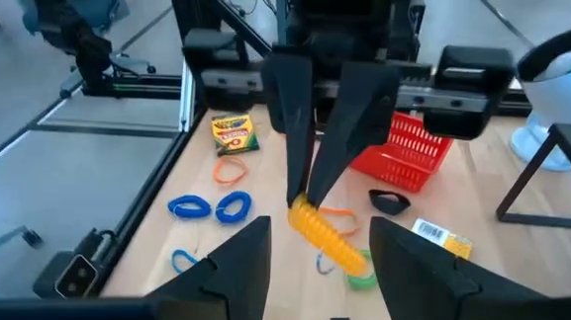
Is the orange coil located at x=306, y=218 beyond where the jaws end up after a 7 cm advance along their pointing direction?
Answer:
no
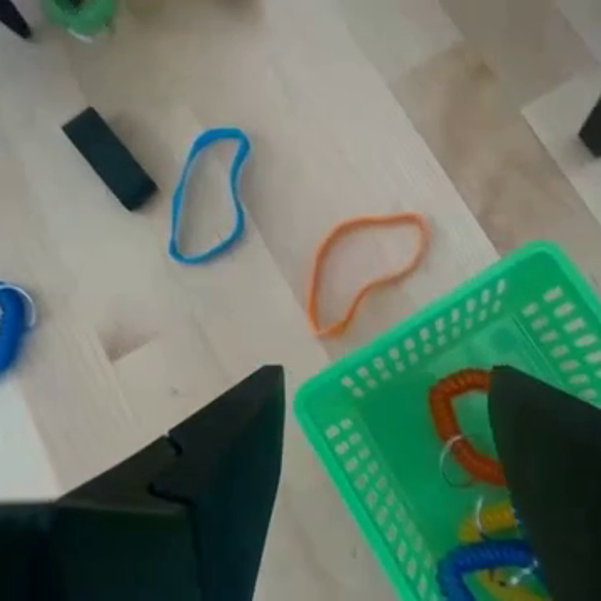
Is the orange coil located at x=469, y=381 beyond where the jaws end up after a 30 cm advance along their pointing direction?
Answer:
no
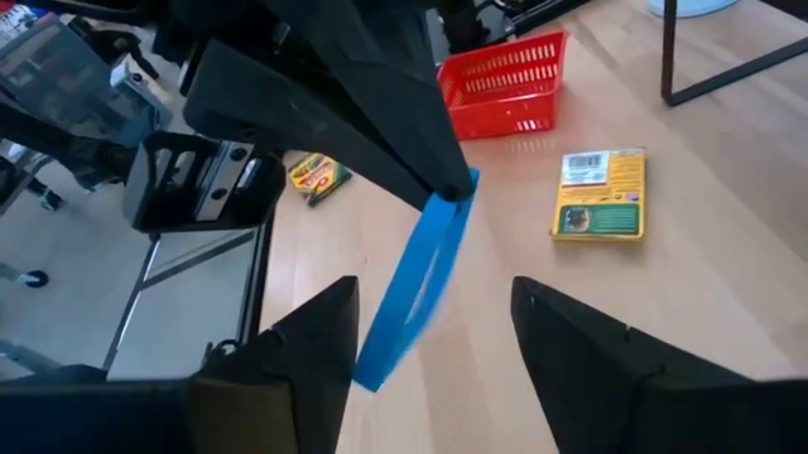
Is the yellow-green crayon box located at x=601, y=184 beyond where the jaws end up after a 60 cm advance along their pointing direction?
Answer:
no
